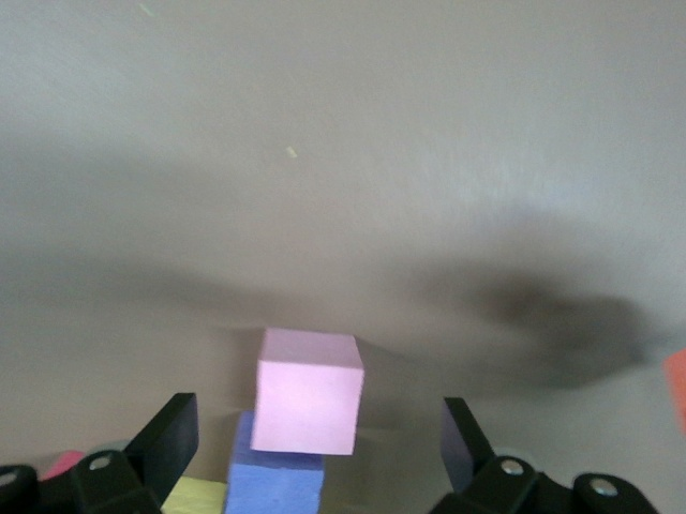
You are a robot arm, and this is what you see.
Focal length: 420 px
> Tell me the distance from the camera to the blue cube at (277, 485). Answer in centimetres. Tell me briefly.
I'd estimate 26.1 cm.
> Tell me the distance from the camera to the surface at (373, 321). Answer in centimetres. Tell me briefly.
I'd estimate 31.1 cm.
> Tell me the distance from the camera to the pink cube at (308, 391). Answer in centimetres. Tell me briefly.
I'd estimate 24.7 cm.
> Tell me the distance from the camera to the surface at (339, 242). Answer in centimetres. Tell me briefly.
I'd estimate 29.7 cm.
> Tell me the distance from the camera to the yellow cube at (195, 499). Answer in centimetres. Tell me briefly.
I'd estimate 30.6 cm.
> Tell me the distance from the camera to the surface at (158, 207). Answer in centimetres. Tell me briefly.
I'd estimate 27.9 cm.
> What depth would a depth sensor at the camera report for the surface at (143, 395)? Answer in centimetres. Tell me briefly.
Roughly 30.3 cm from the viewpoint.
